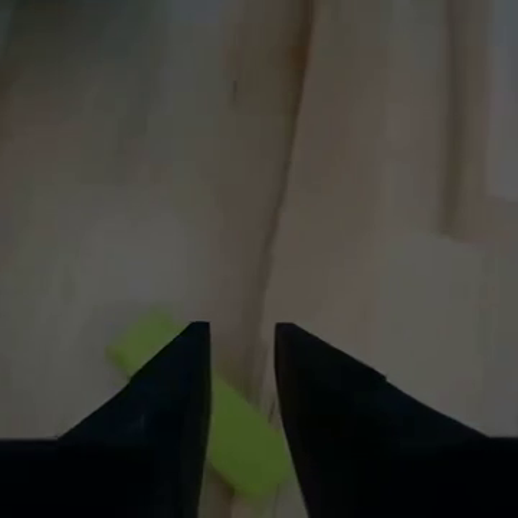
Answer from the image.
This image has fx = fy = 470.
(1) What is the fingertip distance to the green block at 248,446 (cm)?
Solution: 6.8 cm
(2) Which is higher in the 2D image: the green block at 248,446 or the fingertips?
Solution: the fingertips
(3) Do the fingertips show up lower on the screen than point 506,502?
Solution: no
